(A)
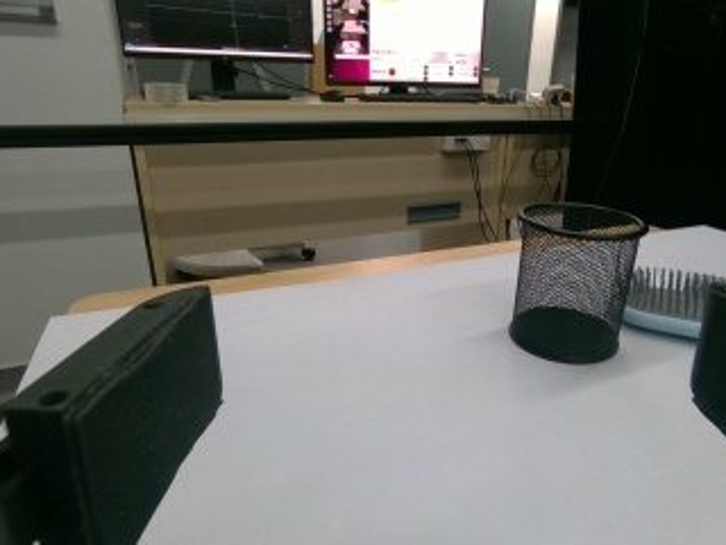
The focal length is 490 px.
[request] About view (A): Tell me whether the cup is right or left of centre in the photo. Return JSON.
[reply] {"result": "right"}
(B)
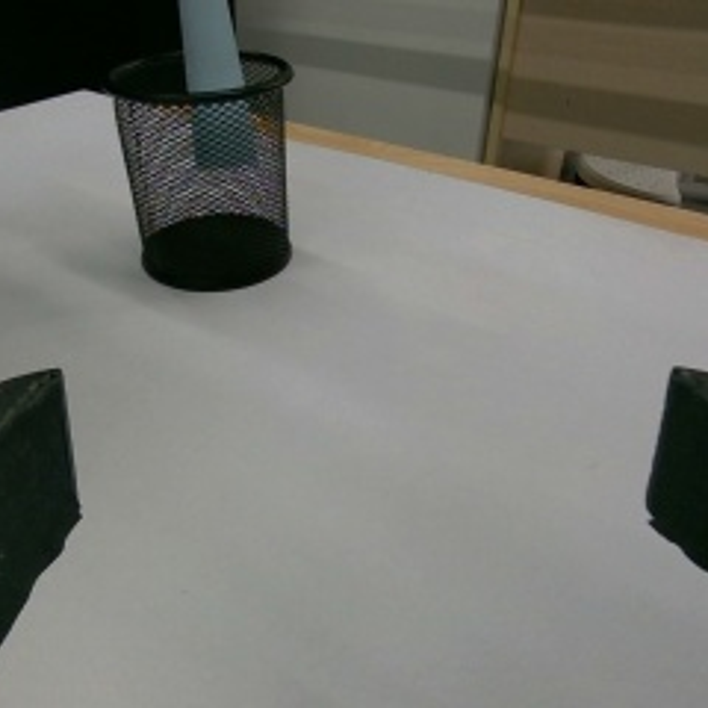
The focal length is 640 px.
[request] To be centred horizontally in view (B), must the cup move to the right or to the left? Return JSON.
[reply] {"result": "right"}
